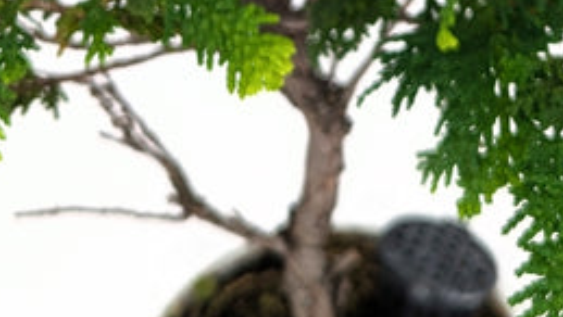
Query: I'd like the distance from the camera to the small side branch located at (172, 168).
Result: About 39.1 cm.
